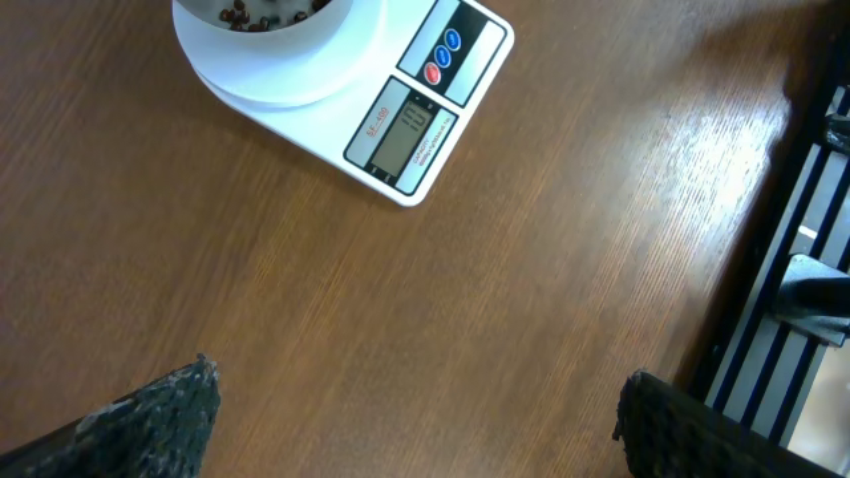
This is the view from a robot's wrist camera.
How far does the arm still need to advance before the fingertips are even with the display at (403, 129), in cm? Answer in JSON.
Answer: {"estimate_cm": 23.1}
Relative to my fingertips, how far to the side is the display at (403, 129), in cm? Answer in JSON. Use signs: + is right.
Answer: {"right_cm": -1.6}
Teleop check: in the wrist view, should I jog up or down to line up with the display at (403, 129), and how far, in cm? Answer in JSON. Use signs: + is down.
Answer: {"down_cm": -0.9}
